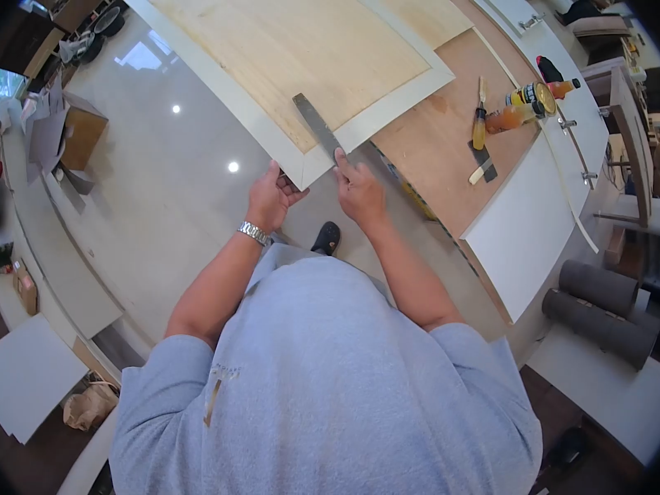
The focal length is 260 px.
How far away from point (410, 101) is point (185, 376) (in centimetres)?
60.1

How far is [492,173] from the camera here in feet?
1.762

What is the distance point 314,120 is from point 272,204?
0.592ft

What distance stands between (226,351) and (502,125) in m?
0.689

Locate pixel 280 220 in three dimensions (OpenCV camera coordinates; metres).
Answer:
(-0.090, -0.049, 0.454)

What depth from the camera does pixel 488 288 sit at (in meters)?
0.585

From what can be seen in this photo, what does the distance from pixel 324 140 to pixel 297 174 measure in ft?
0.269

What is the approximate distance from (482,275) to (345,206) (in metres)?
0.413

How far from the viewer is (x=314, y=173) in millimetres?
462

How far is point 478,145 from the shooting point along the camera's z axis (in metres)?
0.511

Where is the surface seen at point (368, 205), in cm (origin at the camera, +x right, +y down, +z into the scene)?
(6.5, -7.1, 42.2)

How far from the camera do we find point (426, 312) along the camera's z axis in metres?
0.352

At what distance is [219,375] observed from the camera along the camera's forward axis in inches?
7.49

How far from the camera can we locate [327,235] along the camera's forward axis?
125.4 cm

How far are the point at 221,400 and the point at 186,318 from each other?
0.173 meters

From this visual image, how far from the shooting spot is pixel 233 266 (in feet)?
1.213

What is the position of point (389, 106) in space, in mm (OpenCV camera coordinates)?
(124, -290, 455)

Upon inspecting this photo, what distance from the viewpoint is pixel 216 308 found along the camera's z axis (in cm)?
33.1
